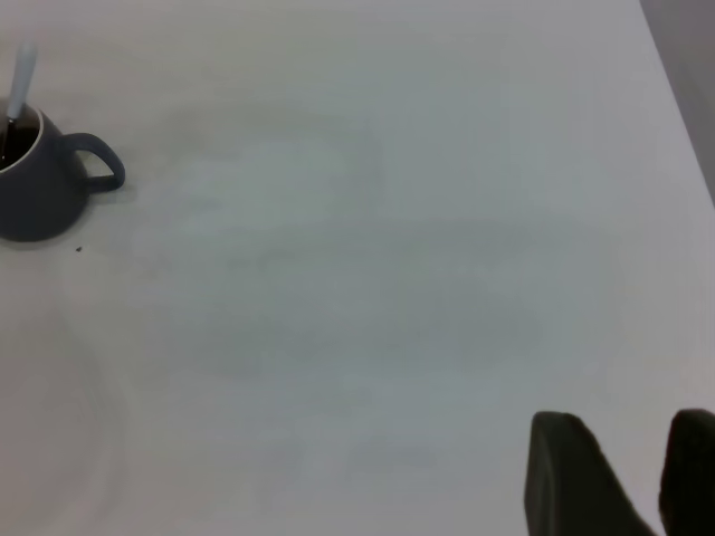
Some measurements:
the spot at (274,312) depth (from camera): 21.0 inches
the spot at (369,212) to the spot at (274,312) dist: 4.7 inches
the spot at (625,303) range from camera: 20.7 inches
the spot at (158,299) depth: 21.3 inches
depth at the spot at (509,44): 26.4 inches
